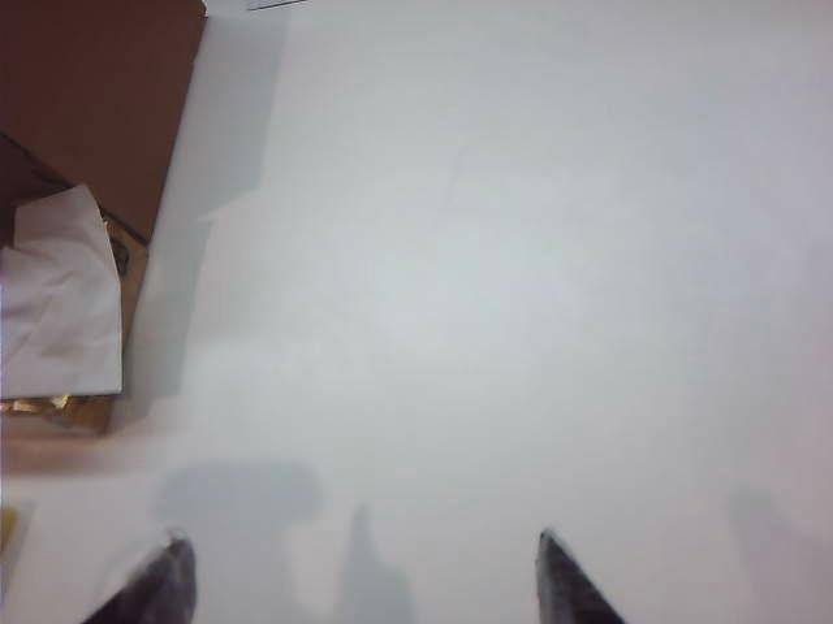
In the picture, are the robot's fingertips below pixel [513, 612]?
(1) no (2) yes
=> 1
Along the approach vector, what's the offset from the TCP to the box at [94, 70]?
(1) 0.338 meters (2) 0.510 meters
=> 1
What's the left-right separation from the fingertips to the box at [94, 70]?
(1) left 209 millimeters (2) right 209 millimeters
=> 1
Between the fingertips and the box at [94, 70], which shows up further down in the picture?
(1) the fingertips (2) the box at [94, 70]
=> 1
